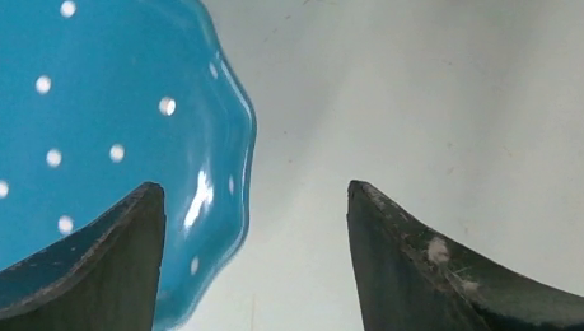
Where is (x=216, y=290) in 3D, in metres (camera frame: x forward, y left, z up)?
(0.460, 0.063, -0.104)

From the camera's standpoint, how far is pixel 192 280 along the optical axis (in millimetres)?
247

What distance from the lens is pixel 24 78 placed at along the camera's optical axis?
0.804 ft

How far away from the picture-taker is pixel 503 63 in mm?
358

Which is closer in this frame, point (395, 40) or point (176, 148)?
point (176, 148)

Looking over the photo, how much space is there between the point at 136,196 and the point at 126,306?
0.031 meters

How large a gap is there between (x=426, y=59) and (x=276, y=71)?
12.3 cm

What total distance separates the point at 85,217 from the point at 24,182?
0.112ft

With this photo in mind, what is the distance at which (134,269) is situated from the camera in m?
0.108

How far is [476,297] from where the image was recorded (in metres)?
0.075

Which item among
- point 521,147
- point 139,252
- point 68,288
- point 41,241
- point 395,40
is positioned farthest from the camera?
point 395,40

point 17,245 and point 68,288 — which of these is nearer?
point 68,288

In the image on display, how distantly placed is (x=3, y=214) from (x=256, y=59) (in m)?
0.254

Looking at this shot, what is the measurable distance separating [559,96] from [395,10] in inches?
4.94

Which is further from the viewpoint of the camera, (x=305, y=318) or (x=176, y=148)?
(x=305, y=318)

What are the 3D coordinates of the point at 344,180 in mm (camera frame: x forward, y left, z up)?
(408, -37, -10)

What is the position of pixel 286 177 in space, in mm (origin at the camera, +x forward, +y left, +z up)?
(434, 5, -9)

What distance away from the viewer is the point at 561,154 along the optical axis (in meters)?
0.338

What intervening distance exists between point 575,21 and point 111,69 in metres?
0.276

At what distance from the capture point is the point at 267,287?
435 mm

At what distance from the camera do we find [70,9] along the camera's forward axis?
23.7cm

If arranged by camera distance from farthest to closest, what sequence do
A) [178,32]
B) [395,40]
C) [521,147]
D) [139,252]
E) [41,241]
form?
[395,40]
[521,147]
[41,241]
[178,32]
[139,252]

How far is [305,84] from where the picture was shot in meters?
0.431
